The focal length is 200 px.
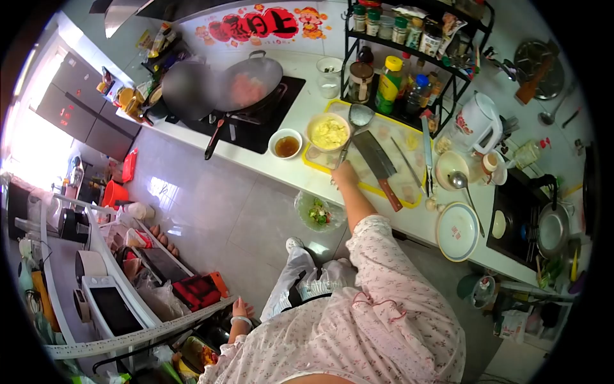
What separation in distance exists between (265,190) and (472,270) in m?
1.802

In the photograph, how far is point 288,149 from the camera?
0.675m

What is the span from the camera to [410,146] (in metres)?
0.613

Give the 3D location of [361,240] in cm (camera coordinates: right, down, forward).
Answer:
(11.6, 9.0, 34.1)

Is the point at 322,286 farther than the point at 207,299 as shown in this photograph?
No

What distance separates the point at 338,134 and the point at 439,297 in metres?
0.541

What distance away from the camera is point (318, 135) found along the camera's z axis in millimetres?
627

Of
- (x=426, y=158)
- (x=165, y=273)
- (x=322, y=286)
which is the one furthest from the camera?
(x=165, y=273)

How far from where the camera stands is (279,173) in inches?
27.69

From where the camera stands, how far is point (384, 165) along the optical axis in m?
0.617

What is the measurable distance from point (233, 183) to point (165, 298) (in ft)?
3.420

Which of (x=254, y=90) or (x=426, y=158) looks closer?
(x=426, y=158)

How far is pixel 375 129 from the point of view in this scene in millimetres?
652

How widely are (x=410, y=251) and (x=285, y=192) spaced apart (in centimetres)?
103.7

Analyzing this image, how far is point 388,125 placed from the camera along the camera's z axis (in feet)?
2.128

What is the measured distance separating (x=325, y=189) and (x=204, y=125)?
0.711 m

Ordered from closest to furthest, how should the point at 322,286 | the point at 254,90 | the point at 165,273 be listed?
the point at 322,286 < the point at 254,90 < the point at 165,273

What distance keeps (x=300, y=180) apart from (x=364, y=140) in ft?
0.866

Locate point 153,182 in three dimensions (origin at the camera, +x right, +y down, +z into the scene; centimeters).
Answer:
(-320.9, -18.5, 346.0)

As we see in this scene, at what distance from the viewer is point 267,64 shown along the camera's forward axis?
25.50 inches

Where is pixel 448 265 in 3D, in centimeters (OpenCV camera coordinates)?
(115.6, 57.5, 111.1)

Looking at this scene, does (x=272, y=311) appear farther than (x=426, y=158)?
No

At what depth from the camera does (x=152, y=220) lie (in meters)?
1.691
